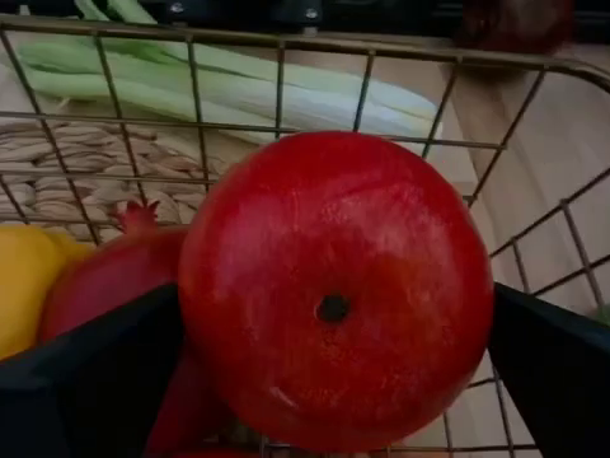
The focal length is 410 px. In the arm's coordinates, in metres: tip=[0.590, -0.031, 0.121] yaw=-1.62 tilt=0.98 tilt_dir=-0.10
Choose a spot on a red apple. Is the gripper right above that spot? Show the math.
Red apple: pixel (336, 286)
Where the gripper would land: (340, 304)
Error right in the picture ≈ -0.005 m
Error up in the picture ≈ -0.011 m, ignoring height (the point only appears above the landing spot because of the viewpoint)
Picture right, in the arm's axes = (cos(yaw), sin(yaw)) = (cos(-1.62), sin(-1.62)) = (-0.049, -0.999)
Picture up, in the arm's axes = (-sin(yaw), cos(yaw)) = (0.999, -0.049)
Move = error right × picture right + error up × picture up = -0.005 × (-0.049, -0.999) + (-0.011) × (0.999, -0.049) = (-0.011, 0.006) m
New position = tip + move = (0.590, -0.031) + (-0.011, 0.006) = (0.579, -0.025) m
Distance to move = √((-0.011)² + 0.006²) = 0.013 m
Lined up (within 0.02 m)? 0.013 < 0.02, so yes
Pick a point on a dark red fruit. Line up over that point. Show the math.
Dark red fruit: pixel (111, 286)
Where the gripper would land: (340, 304)
Error right in the picture ≈ -0.070 m
Error up in the picture ≈ 0.014 m
Picture right, in the arm's axes = (cos(yaw), sin(yaw)) = (cos(-1.62), sin(-1.62)) = (-0.049, -0.999)
Picture up, in the arm's axes = (-sin(yaw), cos(yaw)) = (0.999, -0.049)
Move = error right × picture right + error up × picture up = -0.070 × (-0.049, -0.999) + 0.014 × (0.999, -0.049) = (0.017, 0.069) m
New position = tip + move = (0.590, -0.031) + (0.017, 0.069) = (0.607, 0.038) m
Distance to move = √(0.017² + 0.069²) = 0.071 m
Lined up to begin with (within 0.02 m)? 0.071 ≥ 0.02, so no
